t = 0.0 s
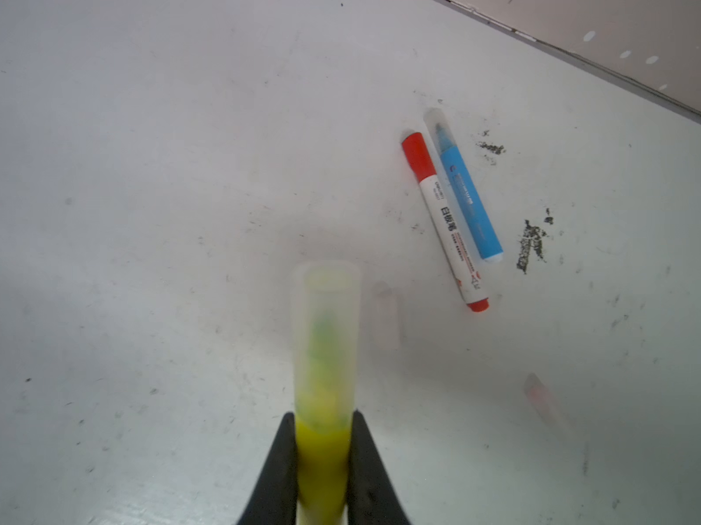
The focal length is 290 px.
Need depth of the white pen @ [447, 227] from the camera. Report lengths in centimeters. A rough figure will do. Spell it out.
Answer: Twenty-four centimetres
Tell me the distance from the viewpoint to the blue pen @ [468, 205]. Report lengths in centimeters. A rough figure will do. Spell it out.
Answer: Twenty-five centimetres
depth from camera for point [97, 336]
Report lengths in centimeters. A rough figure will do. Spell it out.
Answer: Seventeen centimetres
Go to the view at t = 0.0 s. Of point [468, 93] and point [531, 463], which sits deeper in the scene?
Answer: Point [468, 93]
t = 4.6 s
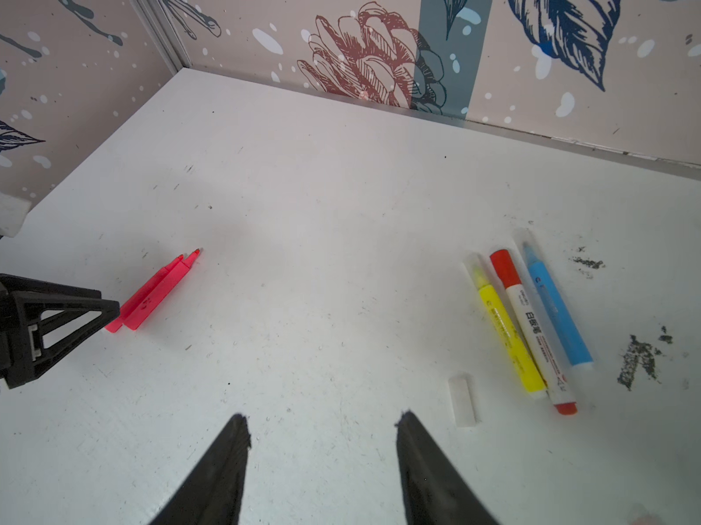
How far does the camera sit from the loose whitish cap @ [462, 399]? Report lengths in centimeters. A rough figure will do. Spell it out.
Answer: Twenty-seven centimetres
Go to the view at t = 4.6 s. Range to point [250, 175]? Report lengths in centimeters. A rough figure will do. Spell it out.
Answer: Forty-four centimetres
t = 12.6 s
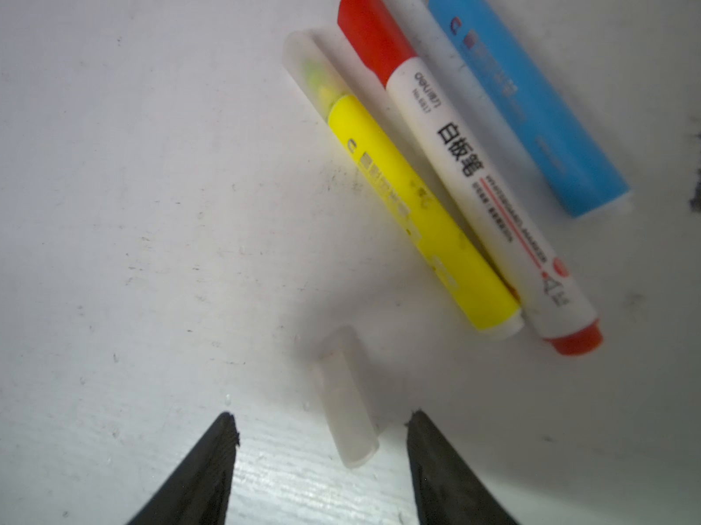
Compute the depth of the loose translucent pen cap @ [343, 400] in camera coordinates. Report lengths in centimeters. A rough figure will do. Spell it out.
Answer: Twelve centimetres
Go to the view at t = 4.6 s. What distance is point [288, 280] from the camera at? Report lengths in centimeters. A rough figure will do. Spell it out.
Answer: Thirty-five centimetres
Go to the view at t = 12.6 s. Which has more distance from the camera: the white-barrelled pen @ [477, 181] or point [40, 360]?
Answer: Point [40, 360]
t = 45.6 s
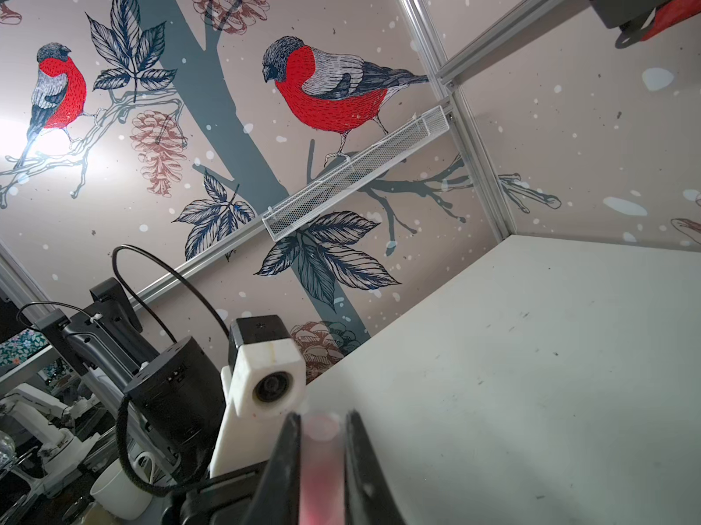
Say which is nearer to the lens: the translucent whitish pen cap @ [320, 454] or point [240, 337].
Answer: The translucent whitish pen cap @ [320, 454]
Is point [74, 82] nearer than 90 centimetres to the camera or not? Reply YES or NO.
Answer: YES
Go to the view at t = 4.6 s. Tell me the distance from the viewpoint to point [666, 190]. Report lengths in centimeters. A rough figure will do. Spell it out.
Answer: Thirty-five centimetres
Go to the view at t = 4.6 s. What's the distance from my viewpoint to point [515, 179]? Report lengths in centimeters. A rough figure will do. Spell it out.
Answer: Thirty-eight centimetres
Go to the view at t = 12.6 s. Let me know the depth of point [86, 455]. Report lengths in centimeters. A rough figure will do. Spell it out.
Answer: Fourteen centimetres
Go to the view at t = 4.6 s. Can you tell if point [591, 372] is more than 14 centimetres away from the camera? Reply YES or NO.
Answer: YES
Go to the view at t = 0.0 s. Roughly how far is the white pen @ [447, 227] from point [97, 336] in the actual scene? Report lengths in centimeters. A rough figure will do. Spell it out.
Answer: Twenty-five centimetres
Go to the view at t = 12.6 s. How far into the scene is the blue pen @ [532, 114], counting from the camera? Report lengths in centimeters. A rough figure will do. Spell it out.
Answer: Ten centimetres
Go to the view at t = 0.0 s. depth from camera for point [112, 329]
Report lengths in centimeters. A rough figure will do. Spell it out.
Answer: Eighteen centimetres
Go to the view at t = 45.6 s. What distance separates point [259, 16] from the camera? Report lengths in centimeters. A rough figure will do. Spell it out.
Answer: Sixty-two centimetres
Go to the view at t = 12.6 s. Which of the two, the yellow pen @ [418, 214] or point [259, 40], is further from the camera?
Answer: Point [259, 40]
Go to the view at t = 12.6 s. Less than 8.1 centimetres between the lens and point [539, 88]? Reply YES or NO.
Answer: NO
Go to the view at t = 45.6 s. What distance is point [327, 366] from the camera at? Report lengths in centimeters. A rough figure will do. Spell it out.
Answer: Seventy-eight centimetres
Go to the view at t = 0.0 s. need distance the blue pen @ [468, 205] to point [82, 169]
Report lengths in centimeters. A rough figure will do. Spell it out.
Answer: Twenty-nine centimetres
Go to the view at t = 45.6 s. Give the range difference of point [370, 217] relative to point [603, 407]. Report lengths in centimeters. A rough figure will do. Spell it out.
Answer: Thirty-nine centimetres
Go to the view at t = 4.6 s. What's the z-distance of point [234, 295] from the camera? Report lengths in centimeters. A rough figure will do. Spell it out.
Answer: Thirty-five centimetres
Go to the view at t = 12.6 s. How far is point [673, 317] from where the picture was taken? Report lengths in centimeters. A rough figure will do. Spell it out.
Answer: Ten centimetres
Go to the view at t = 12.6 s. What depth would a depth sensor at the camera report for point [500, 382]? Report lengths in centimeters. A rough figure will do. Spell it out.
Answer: Eleven centimetres
